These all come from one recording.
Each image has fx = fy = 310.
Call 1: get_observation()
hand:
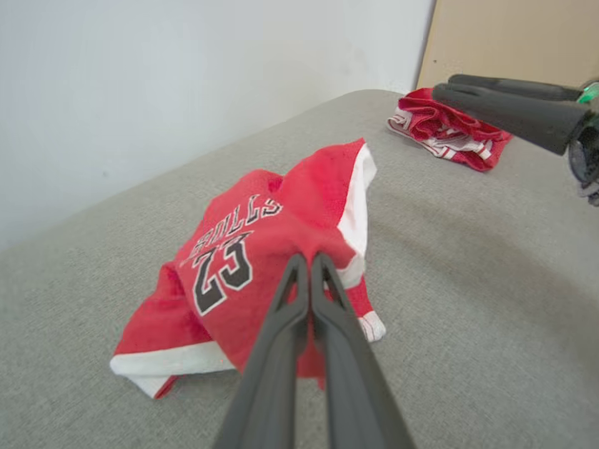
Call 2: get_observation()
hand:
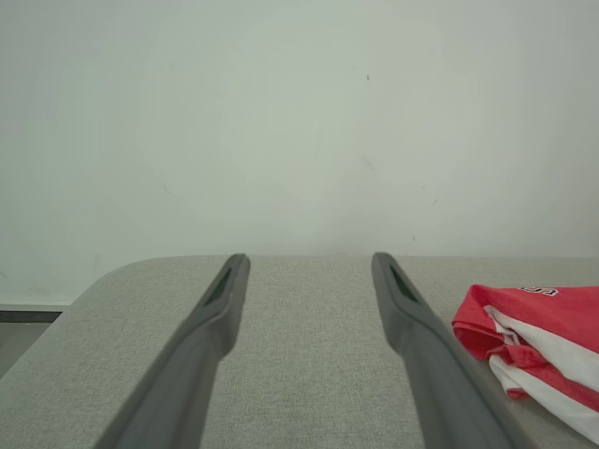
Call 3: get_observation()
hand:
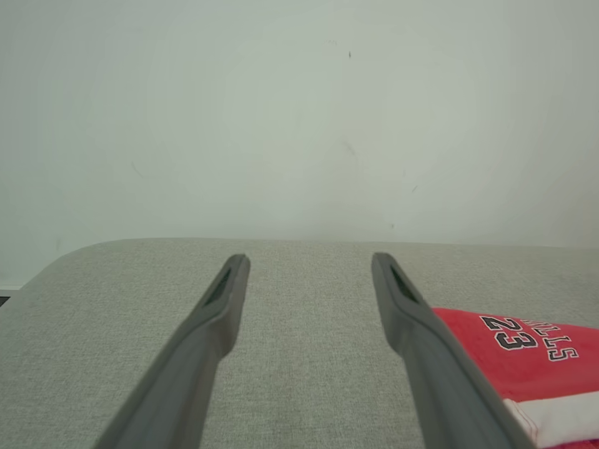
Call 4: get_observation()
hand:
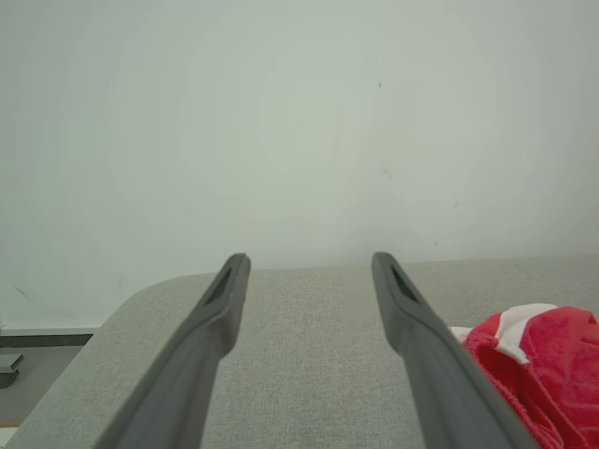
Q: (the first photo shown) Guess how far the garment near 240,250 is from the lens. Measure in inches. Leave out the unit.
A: 4.7
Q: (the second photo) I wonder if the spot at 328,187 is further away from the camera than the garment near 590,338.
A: yes
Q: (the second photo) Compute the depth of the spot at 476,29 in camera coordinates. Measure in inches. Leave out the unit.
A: 20.8
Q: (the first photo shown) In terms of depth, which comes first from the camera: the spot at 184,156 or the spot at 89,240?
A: spot at 89,240
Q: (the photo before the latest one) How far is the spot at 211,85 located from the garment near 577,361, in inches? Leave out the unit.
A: 23.3
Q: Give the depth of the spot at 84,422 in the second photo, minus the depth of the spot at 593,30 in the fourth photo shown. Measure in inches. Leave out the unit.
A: -11.8
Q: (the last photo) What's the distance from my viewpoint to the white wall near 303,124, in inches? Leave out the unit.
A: 23.1
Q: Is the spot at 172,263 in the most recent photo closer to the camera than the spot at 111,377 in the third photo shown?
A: no
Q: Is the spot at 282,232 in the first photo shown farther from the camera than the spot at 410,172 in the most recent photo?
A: no
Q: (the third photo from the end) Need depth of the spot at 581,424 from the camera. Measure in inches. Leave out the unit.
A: 7.8
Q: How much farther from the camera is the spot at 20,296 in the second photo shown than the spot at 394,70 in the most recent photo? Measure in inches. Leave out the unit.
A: 8.0
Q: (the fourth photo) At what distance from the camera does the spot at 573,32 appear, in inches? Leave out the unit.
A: 20.6
